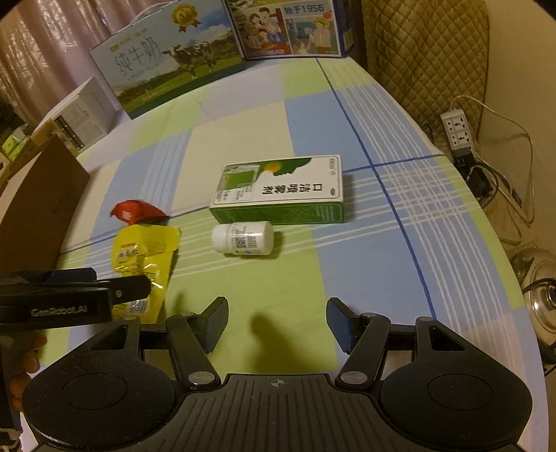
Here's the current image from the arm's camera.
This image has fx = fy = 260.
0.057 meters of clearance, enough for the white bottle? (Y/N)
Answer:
Y.
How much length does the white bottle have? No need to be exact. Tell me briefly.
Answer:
Around 0.05 meters, longest side.
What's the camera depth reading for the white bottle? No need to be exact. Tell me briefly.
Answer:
Its depth is about 0.20 meters.
